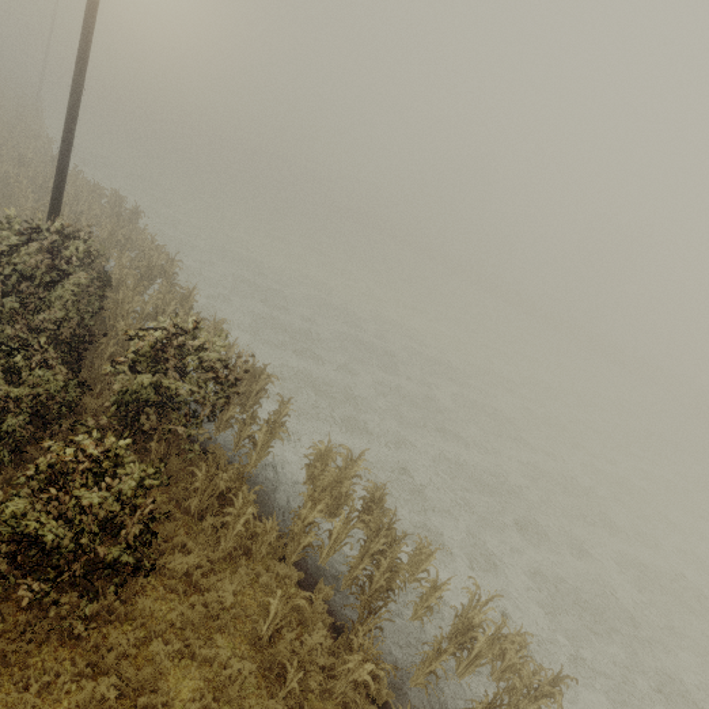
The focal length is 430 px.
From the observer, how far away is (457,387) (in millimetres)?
24704

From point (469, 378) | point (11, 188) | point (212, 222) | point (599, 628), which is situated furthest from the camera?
point (212, 222)

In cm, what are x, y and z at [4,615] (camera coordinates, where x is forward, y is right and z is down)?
(627, -542, 405)

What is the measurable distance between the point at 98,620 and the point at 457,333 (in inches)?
1323

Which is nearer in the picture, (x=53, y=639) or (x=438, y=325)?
(x=53, y=639)

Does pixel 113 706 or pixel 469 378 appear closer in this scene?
pixel 113 706

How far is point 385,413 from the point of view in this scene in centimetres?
1819

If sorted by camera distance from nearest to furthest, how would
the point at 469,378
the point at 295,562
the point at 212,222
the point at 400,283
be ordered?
the point at 295,562 < the point at 469,378 < the point at 212,222 < the point at 400,283

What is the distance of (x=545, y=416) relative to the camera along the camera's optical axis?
27.1m

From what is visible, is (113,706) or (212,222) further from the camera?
(212,222)

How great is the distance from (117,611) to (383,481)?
8654 mm

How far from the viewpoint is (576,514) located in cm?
1780

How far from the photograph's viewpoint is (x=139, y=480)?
6476mm

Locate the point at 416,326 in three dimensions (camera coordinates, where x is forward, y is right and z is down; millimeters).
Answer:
(33061, 4550, -2045)

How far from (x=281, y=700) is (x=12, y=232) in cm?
1137

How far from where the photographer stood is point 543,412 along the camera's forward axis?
27.7m

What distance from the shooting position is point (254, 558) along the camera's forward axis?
899 centimetres

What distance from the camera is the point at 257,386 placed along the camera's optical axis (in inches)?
520

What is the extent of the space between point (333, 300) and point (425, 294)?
20.9 m

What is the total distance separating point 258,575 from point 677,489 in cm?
2669
